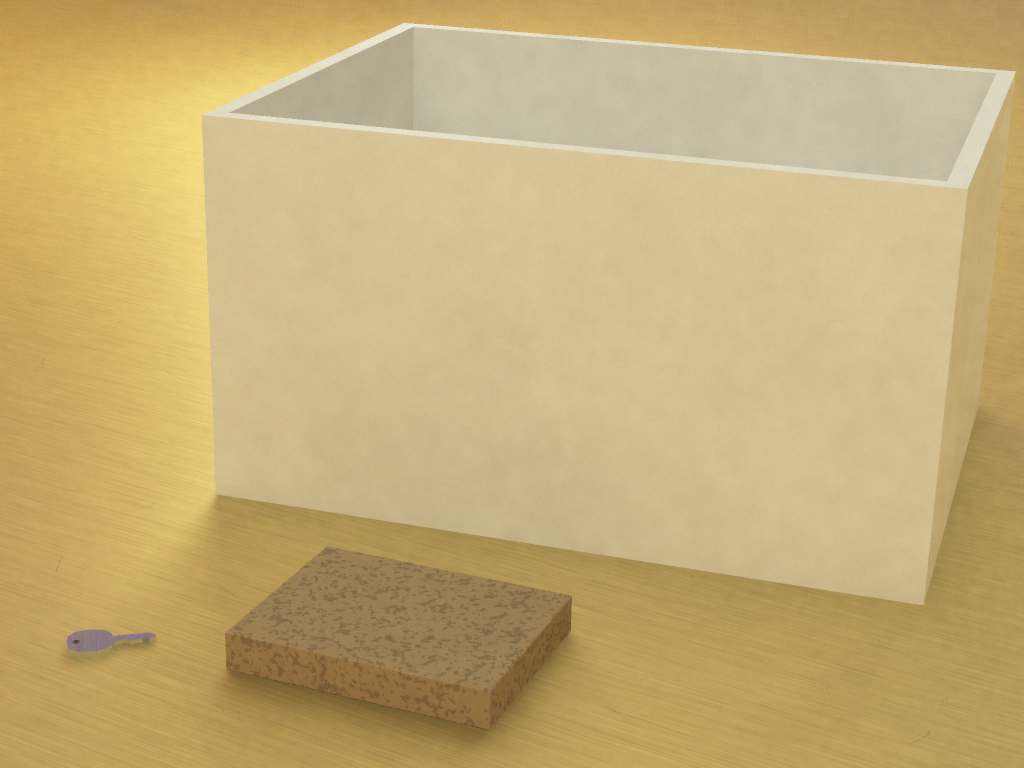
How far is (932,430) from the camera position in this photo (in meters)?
0.96

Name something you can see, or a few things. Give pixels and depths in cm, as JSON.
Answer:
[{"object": "box", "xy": [402, 636], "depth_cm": 90.6}]

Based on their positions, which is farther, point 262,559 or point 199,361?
point 199,361

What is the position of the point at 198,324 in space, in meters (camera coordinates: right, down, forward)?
(-0.224, -0.043, 1.381)

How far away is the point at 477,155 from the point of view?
0.99 meters

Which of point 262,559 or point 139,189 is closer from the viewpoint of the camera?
point 262,559

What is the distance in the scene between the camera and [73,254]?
1.53m

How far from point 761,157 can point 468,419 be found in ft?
1.04

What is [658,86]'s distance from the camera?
124.4 centimetres

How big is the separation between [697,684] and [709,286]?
0.656ft

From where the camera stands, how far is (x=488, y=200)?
39.06 inches

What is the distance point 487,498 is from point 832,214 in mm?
249

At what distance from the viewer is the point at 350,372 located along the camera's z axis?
1.05m

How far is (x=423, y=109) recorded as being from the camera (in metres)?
1.30

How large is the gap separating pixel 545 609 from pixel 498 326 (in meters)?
0.16

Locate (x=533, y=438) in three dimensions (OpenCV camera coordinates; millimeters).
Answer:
(11, 29, 1030)

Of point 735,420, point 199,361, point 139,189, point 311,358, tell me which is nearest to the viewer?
point 735,420

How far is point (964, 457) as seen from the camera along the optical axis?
1.18m
